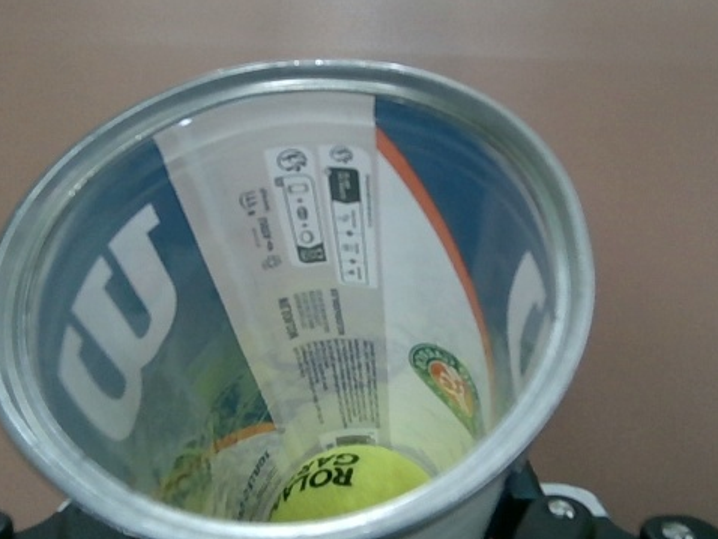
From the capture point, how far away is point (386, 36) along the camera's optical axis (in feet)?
1.56

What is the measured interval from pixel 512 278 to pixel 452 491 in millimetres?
55

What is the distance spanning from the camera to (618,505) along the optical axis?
249 millimetres

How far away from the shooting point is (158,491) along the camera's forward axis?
0.421 feet

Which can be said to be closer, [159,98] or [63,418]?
[63,418]

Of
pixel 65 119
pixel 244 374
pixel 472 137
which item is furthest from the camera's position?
pixel 65 119

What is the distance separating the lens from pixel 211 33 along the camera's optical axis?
1.576 ft

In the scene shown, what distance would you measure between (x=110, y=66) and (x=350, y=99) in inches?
15.62

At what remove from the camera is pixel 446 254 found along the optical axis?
0.459 ft

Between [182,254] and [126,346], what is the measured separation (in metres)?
0.02

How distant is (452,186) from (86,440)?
0.286ft

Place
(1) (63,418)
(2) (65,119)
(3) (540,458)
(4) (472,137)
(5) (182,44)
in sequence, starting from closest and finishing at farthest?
(1) (63,418) → (4) (472,137) → (3) (540,458) → (2) (65,119) → (5) (182,44)

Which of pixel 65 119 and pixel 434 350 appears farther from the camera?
pixel 65 119

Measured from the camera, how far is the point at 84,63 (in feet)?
1.50

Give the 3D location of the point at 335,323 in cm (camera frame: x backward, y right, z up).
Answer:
(-16.6, -0.6, -1.5)

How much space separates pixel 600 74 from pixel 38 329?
447mm

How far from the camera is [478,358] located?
14.5 centimetres

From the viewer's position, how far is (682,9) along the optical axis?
49.9cm

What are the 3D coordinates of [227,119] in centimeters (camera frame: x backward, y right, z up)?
(-13.2, -3.0, 3.4)

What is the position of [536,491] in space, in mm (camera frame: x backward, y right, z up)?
(-121, 37, -46)

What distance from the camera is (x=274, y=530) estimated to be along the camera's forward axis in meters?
0.07

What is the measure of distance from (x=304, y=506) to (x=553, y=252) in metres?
0.11

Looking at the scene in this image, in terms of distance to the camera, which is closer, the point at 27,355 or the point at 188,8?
the point at 27,355
